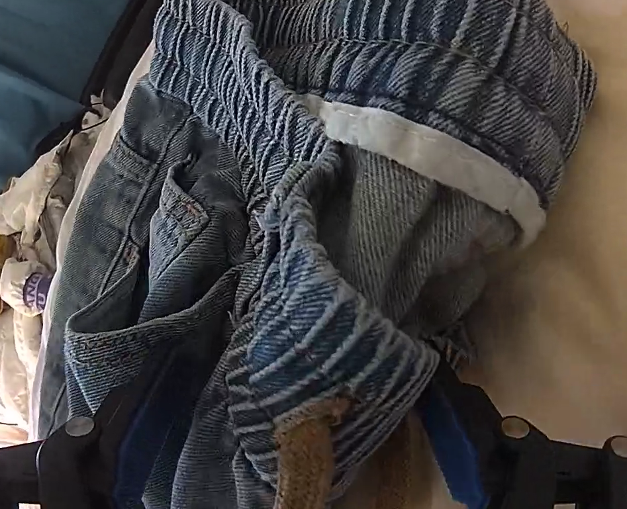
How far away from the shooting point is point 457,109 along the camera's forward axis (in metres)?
0.07

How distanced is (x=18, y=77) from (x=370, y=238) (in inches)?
54.39

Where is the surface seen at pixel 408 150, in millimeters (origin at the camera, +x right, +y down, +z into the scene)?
(18, -20, 74)

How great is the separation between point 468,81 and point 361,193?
3.2cm

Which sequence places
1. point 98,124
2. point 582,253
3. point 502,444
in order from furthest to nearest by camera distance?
point 98,124
point 582,253
point 502,444

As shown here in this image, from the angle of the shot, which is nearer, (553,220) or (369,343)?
(369,343)

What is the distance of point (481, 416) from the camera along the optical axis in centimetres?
7.4

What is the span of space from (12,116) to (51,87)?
0.17 metres

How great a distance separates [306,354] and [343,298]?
1.3 cm

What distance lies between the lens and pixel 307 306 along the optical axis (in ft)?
0.23

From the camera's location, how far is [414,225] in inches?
3.10

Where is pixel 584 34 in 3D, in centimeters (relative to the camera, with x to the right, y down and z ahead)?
(8.0, -6.2, 8.5)

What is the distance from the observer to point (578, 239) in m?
0.09

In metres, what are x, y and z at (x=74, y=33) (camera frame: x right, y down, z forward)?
(-0.809, -0.751, 1.059)

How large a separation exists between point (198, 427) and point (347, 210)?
6.6 centimetres

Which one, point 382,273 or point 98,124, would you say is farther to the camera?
point 98,124

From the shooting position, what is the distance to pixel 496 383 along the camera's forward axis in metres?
0.10

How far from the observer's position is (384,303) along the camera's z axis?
8.1 cm

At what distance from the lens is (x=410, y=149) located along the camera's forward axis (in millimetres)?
74

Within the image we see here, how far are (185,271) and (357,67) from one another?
0.232 ft

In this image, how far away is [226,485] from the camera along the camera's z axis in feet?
0.30

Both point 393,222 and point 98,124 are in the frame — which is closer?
point 393,222

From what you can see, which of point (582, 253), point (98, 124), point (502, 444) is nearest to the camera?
point (502, 444)
